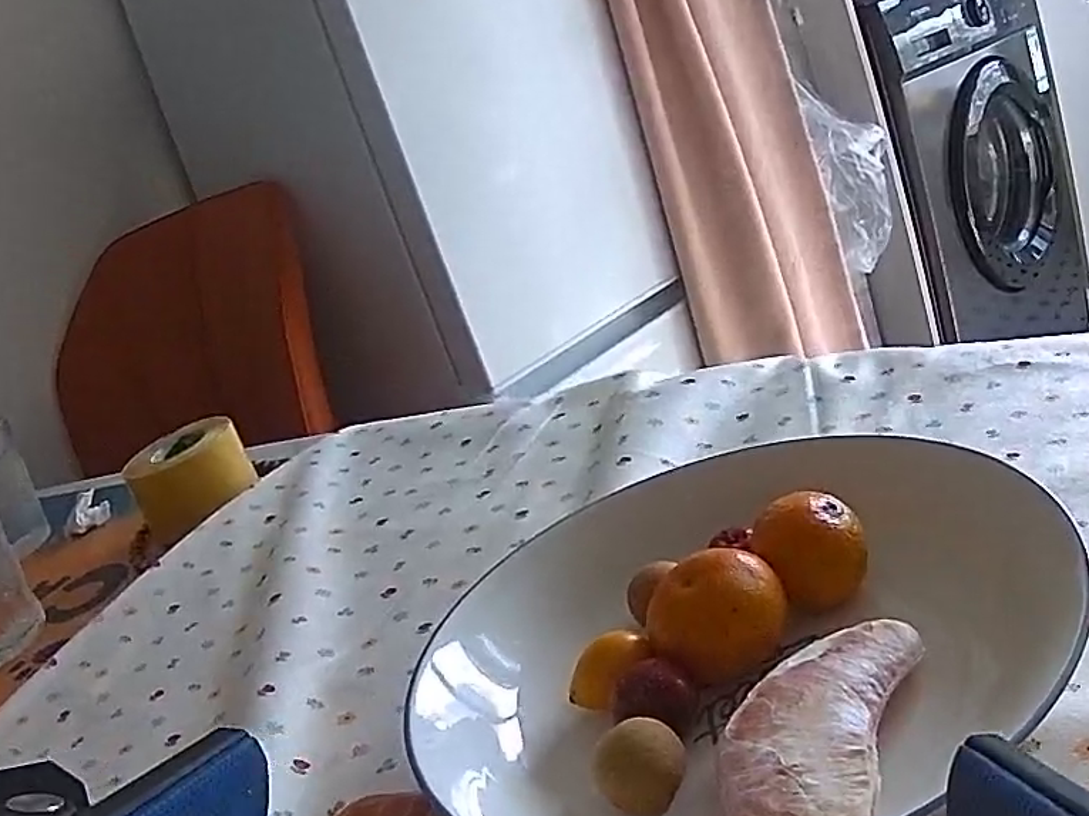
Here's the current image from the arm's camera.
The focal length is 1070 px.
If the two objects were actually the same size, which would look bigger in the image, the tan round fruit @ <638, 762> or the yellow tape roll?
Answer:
the tan round fruit
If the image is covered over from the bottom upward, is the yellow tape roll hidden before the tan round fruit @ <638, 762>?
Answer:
no
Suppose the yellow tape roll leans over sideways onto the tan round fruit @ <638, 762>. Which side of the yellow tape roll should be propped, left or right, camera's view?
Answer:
right
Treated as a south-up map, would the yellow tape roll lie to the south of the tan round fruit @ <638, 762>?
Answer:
yes
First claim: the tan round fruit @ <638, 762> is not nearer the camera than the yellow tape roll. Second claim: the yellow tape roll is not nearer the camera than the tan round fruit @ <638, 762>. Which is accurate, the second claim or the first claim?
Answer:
the second claim
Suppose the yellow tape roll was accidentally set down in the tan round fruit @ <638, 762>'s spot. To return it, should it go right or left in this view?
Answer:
left
